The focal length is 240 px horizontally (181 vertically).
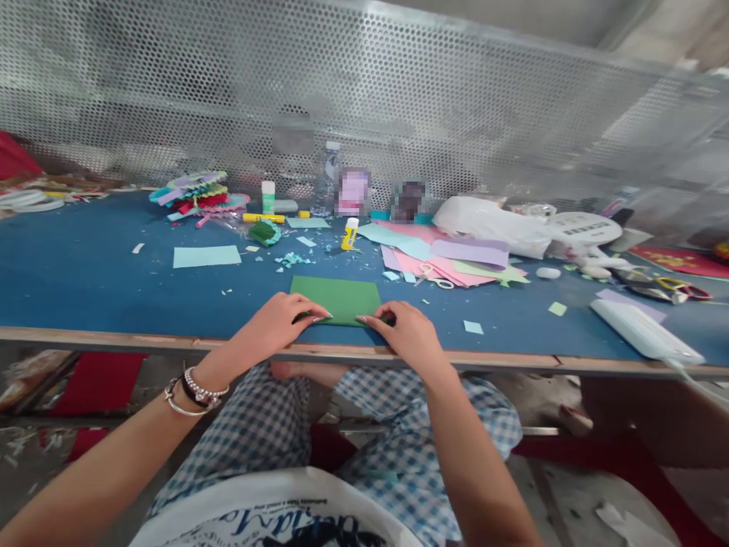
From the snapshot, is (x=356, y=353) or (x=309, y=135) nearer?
(x=356, y=353)

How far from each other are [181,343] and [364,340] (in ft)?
0.749

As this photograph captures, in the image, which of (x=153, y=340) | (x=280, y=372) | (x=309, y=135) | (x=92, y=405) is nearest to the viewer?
(x=153, y=340)

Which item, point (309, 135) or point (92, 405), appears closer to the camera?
point (309, 135)

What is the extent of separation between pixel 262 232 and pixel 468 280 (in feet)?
1.484

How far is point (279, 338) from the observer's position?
0.869ft

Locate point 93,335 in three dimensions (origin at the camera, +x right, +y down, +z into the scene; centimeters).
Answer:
(-30.9, 9.4, 22.7)

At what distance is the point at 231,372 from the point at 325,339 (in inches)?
4.76

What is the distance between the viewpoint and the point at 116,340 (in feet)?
0.767

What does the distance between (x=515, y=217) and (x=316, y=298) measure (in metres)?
0.568

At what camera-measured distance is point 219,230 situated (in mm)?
490

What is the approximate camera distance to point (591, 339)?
461 mm

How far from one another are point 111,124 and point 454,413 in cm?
100.9

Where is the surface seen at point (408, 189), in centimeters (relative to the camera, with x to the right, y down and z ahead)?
(13.6, -35.6, 79.3)

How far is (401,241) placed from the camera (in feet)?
2.058

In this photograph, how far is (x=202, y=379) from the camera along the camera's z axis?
8.30 inches

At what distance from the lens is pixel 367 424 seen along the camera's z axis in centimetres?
91.8

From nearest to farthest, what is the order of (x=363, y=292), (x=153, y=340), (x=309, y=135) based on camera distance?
1. (x=153, y=340)
2. (x=363, y=292)
3. (x=309, y=135)

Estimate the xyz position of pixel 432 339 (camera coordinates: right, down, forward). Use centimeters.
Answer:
(8.0, 10.7, 30.8)

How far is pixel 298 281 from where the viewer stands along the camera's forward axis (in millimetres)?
400

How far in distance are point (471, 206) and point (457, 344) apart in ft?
1.556

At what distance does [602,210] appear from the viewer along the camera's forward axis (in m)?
0.829

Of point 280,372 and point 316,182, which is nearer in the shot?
point 280,372
